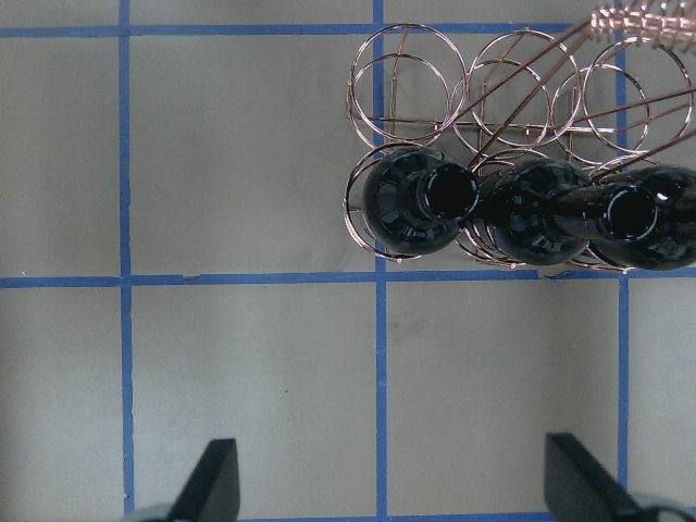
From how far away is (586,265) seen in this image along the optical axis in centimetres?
48.2

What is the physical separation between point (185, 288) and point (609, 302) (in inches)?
16.25

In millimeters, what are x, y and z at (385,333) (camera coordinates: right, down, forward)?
(30, 73, 488)

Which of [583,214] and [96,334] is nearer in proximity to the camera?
[583,214]

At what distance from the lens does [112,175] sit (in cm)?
48.0

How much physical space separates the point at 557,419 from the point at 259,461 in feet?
0.965

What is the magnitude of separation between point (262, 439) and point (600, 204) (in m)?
0.379

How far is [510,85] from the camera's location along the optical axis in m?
0.487

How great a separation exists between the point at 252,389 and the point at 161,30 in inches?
13.98

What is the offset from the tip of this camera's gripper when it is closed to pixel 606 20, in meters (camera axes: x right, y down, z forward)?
(0.077, -0.143, 0.015)

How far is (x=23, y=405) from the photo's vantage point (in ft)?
1.579

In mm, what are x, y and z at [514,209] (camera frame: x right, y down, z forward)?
(103, -31, 324)

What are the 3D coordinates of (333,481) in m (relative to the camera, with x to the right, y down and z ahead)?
(-0.020, 0.218, 0.489)

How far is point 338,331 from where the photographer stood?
48.7cm

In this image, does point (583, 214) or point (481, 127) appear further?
point (481, 127)

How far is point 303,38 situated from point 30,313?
0.372 metres

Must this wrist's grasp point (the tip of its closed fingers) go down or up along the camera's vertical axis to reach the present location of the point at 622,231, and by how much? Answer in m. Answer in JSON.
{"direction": "up", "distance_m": 0.073}

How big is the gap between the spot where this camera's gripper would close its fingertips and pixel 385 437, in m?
0.350

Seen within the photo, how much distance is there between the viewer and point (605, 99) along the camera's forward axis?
0.490m

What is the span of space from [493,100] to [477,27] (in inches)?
2.83

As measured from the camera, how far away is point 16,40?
18.72 inches

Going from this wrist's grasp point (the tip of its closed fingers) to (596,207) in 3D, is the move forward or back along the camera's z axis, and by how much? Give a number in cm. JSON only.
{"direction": "forward", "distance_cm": 8.6}

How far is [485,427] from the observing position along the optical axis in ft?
1.612

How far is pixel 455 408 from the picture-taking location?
49.0cm
